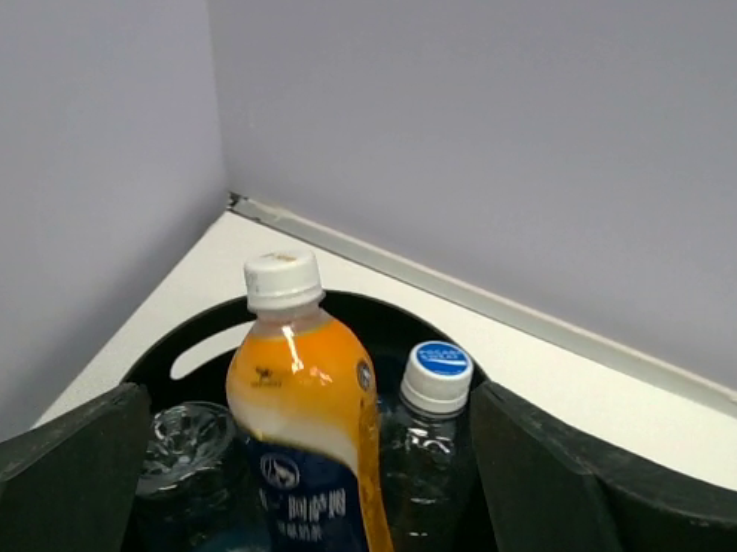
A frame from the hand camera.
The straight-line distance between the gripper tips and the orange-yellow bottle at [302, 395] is 5.1 cm.
